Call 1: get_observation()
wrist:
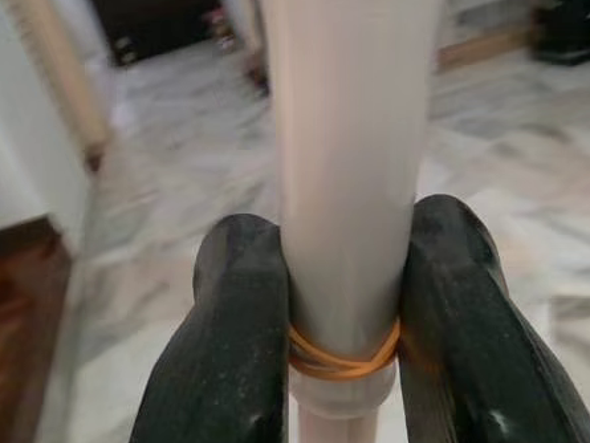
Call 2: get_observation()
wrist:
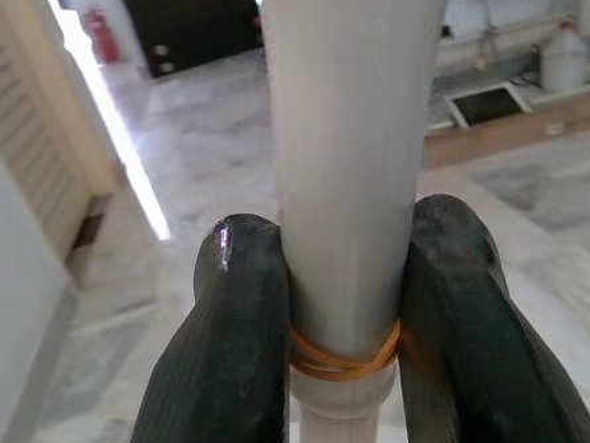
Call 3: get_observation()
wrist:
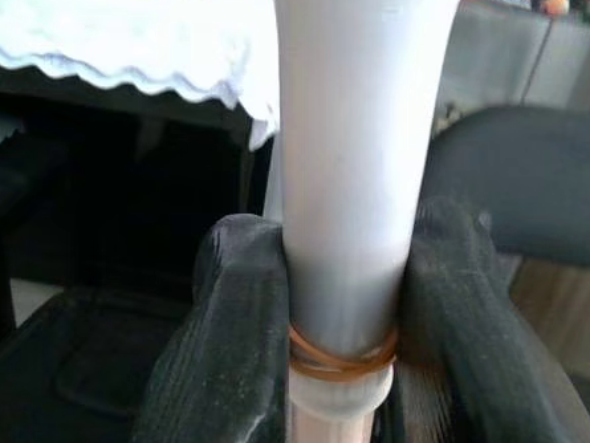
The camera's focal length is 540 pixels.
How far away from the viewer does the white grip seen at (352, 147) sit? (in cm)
6.9 cm
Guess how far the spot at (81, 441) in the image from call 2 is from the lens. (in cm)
109.8 cm
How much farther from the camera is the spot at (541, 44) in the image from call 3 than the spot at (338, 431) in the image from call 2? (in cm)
110.3 cm
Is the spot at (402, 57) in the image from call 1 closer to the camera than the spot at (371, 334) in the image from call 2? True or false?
True
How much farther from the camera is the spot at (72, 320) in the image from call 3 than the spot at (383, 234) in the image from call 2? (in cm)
83.0 cm
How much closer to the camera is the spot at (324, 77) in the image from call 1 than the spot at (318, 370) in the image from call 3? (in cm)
2.9 cm
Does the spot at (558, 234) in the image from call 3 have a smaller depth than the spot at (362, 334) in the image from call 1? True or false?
False
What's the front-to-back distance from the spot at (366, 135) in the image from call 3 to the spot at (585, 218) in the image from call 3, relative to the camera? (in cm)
54.8 cm
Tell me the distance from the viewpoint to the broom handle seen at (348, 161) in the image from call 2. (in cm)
6.9 cm
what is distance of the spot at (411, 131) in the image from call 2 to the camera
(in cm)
7.2 cm
